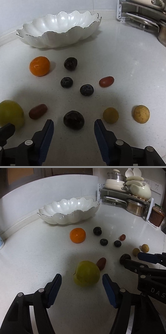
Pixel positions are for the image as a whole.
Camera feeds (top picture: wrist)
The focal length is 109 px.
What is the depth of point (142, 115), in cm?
12.6
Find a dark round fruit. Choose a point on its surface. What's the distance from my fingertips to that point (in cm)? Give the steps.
Where the fingertips would meet: at (74, 122), depth ≈ 12.9 cm
Dark round fruit: at (74, 120), depth ≈ 13.4 cm
Forward = object depth - fingertip depth = 13.4 - 12.9 = 0.5 cm
Right of the fingertips ≈ -0.1 cm
Down from the fingertips ≈ -0.2 cm
Distance = √(forward² + right² + down²) = √(0.5² + (-0.1)² + (-0.2)²) = 0.5 cm
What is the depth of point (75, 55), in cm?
26.1
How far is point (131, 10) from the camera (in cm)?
39.6
